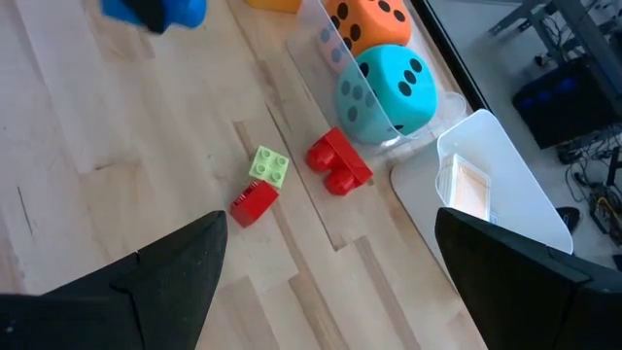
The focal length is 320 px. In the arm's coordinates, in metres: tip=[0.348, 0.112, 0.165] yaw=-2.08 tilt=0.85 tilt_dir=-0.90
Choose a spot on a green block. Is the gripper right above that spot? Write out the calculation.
Green block: at (269, 164)
Going straight down, the gripper lands at: (236, 274)
Error right in the picture ≈ 0.017 m
Error up in the picture ≈ 0.094 m
Picture right, in the arm's axes = (cos(yaw), sin(yaw)) = (cos(-2.08), sin(-2.08)) = (-0.487, -0.873)
Picture up, in the arm's axes = (-sin(yaw), cos(yaw)) = (0.873, -0.487)
Move = error right × picture right + error up × picture up = 0.017 × (-0.487, -0.873) + 0.094 × (0.873, -0.487) = (0.074, -0.061) m
Goal = tip + move = (0.348, 0.112) + (0.074, -0.061) = (0.422, 0.051) m
Length of the move = √(0.074² + (-0.061)²) = 0.096 m
Lined up (within 0.02 m)? 0.096 ≥ 0.02, so no
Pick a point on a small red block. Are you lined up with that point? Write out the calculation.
Small red block: at (255, 202)
Going straight down, the gripper lands at: (236, 274)
Error right in the picture ≈ 0.003 m
Error up in the picture ≈ 0.053 m
Picture right, in the arm's axes = (cos(yaw), sin(yaw)) = (cos(-2.08), sin(-2.08)) = (-0.487, -0.873)
Picture up, in the arm's axes = (-sin(yaw), cos(yaw)) = (0.873, -0.487)
Move = error right × picture right + error up × picture up = 0.003 × (-0.487, -0.873) + 0.053 × (0.873, -0.487) = (0.045, -0.028) m
Goal = tip + move = (0.348, 0.112) + (0.045, -0.028) = (0.393, 0.084) m
Length of the move = √(0.045² + (-0.028)²) = 0.053 m
Lined up (within 0.02 m)? 0.053 ≥ 0.02, so no
